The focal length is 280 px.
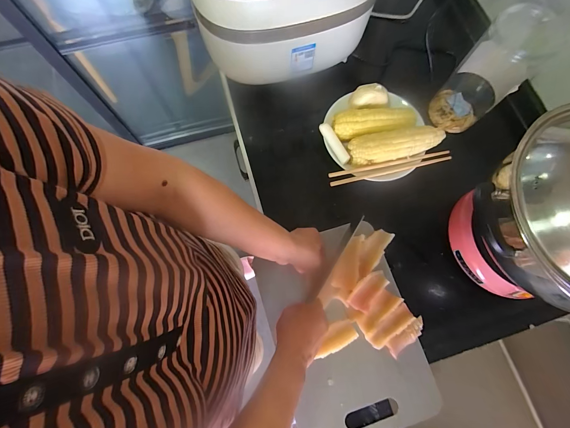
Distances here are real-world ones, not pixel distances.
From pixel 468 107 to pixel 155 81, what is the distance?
1.34 metres

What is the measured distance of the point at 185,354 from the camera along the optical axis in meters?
0.26

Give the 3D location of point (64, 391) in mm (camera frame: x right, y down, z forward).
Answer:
(-121, 97, 152)

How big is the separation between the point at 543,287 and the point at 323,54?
50.9cm

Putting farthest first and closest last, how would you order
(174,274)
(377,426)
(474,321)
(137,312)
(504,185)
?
(474,321)
(377,426)
(504,185)
(174,274)
(137,312)

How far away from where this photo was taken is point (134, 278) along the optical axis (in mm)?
203

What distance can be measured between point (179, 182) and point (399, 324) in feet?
1.33

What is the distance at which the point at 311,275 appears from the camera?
483mm

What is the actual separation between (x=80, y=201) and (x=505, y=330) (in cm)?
61.8

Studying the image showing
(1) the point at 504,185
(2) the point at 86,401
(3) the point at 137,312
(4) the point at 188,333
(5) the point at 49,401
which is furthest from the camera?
(1) the point at 504,185

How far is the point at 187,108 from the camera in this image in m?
1.36

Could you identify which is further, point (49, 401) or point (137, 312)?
point (137, 312)

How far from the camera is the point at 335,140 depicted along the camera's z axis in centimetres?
51.7

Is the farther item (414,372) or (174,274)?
(414,372)

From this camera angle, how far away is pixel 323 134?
0.52 metres

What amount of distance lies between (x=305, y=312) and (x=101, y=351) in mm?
257

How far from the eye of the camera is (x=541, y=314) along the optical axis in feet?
1.56

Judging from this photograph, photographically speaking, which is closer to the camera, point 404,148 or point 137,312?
point 137,312

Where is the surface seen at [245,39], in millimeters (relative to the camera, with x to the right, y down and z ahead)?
(-65, -283, 453)

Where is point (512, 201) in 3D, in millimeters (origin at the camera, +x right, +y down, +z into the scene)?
(284, -15, 348)

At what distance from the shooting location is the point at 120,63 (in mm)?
1343

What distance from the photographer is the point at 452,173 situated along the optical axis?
852 millimetres

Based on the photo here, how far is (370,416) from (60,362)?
452mm
